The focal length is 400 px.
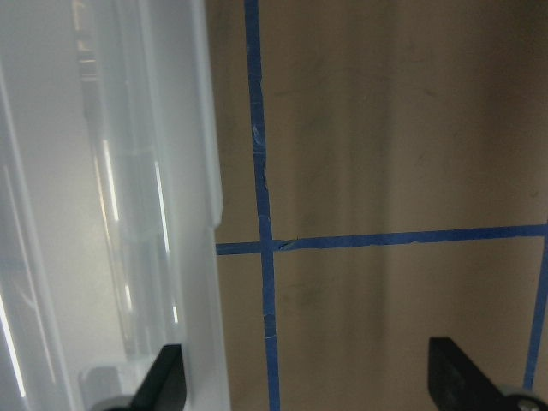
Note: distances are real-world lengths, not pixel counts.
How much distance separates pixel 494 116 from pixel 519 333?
197 millimetres

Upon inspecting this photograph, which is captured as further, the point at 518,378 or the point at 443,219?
the point at 518,378

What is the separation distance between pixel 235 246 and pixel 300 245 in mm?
53

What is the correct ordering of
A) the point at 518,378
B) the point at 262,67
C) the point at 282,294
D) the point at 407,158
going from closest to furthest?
1. the point at 262,67
2. the point at 407,158
3. the point at 282,294
4. the point at 518,378

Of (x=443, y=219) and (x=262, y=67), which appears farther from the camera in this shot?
(x=443, y=219)

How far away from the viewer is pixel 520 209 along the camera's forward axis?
324 millimetres

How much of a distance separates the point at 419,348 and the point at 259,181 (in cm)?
20.8

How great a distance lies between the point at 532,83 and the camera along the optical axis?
29.8 cm

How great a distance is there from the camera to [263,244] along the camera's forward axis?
32.5 cm

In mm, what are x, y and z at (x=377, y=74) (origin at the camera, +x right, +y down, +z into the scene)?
(75, -96, 293)

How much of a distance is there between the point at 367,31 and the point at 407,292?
21.2 cm

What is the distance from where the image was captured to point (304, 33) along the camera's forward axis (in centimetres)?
28.4

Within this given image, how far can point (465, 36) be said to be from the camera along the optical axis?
28.8cm

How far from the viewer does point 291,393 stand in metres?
0.364

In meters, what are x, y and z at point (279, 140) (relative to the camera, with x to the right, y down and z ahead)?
(0.003, -0.049, 0.303)

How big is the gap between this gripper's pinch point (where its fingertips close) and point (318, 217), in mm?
169

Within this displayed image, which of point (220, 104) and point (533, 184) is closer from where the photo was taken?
point (220, 104)

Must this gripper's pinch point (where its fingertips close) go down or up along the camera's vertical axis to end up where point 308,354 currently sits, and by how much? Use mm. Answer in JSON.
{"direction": "down", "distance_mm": 74}

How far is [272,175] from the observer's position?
310 millimetres

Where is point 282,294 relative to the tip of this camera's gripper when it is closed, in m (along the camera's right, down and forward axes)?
(-0.006, 0.018, 0.177)

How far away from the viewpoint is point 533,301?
34.7 centimetres

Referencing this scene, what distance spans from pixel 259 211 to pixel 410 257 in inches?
5.19

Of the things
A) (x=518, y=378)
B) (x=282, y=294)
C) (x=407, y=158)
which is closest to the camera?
(x=407, y=158)

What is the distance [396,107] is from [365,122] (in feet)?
0.083

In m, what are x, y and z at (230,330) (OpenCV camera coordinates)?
(-0.039, 0.108, 0.345)

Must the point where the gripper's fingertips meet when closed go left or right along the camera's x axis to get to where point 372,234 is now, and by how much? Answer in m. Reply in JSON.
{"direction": "right", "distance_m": 0.067}

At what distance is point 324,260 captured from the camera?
0.330 m
